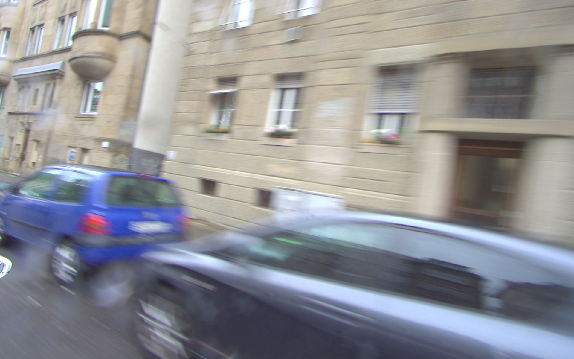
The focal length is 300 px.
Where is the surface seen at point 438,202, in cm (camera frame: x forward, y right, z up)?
(543, 276, -26)

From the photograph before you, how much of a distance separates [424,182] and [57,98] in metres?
17.1

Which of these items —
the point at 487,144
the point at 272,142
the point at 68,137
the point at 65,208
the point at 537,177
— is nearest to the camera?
the point at 65,208

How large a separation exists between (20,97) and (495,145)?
77.4 ft

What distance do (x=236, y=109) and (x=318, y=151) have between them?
2988mm

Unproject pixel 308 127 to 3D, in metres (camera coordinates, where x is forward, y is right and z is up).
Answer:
(7.12, 0.49, 1.40)

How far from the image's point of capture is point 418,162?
5782 millimetres

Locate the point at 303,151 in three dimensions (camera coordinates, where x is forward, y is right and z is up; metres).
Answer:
(7.11, 0.37, 0.83)

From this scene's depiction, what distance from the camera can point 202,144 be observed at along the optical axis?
8.97 metres

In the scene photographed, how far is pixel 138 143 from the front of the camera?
473 inches

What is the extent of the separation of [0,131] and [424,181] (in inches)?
953

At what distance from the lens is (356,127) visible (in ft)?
21.4

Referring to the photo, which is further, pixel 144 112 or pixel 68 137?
pixel 68 137

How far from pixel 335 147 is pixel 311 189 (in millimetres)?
1078

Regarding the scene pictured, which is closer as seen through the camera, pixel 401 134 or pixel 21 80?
pixel 401 134

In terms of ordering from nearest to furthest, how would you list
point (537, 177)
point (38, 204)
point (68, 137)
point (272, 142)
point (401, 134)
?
point (38, 204) < point (537, 177) < point (401, 134) < point (272, 142) < point (68, 137)

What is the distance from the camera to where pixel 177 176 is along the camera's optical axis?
9364mm

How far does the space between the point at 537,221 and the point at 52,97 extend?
1985 cm

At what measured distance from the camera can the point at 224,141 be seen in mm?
8497

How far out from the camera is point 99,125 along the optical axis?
12.2m

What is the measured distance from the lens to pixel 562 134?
4556 mm

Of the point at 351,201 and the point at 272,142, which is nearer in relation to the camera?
the point at 351,201

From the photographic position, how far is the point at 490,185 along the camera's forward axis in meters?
5.43
